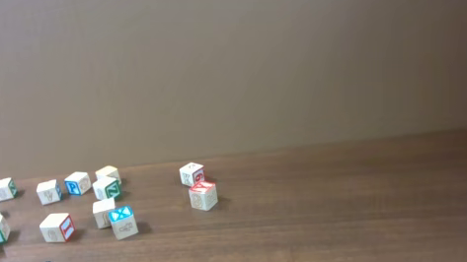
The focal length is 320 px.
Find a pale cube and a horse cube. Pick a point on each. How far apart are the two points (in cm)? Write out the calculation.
Pale cube: at (102, 206), depth ≈ 46.1 cm
Horse cube: at (203, 192), depth ≈ 45.8 cm
Offset across the image ≈ 14.8 cm
Depth offset = 46.1 − 45.8 = 0.3 cm
Straight-line distance = √(offset across the image² + depth offset²) = √(14.8² + 0.3²) = 14.8 cm
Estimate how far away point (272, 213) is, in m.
0.439
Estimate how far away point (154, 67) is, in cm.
56.5
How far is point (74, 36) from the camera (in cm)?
54.3
